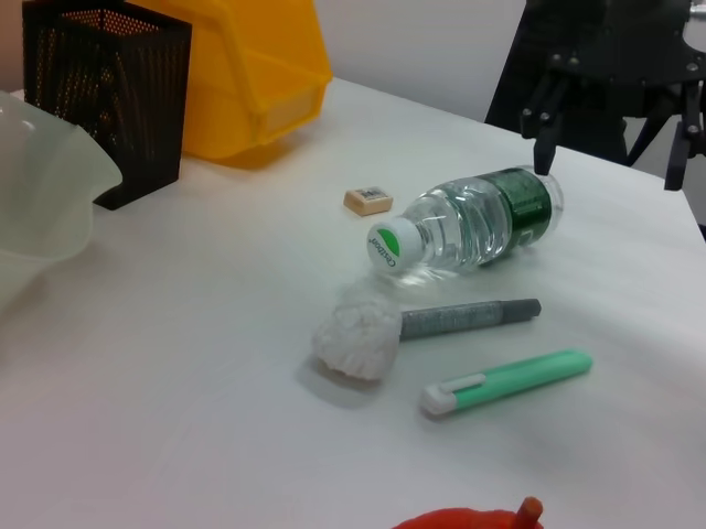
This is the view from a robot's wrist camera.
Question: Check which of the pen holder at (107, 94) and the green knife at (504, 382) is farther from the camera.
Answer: the pen holder

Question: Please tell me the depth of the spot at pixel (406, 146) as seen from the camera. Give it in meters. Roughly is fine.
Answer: 0.66 m

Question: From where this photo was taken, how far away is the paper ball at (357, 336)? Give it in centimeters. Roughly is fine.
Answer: 32 cm

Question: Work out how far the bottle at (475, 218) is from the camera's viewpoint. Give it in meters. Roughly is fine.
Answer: 0.43 m

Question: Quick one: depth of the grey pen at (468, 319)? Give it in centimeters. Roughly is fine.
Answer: 39 cm

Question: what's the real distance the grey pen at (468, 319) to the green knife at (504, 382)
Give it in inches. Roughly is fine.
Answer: 2 in

